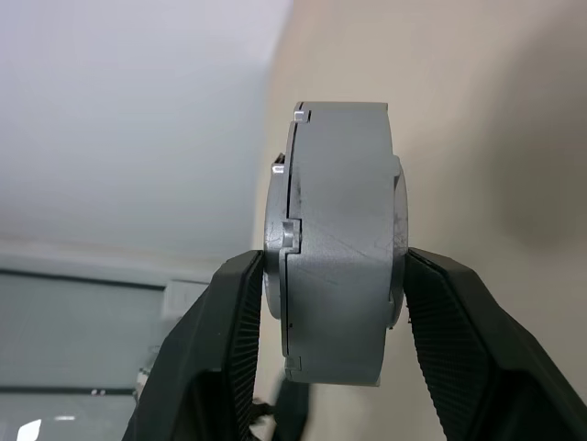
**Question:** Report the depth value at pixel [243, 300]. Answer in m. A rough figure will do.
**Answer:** Depth: 0.07 meters.

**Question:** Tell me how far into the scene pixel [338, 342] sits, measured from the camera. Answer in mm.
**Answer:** The camera is 97 millimeters from pixel [338, 342].

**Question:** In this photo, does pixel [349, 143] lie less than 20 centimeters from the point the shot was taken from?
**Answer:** Yes.

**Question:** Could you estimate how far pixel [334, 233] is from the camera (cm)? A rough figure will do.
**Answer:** Pixel [334, 233] sits about 9 centimeters away.

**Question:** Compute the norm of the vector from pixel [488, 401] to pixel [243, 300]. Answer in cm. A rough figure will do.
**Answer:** It comes to 5 centimeters.

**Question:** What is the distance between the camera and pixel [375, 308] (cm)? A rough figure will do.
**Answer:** It's roughly 9 centimeters from the lens.

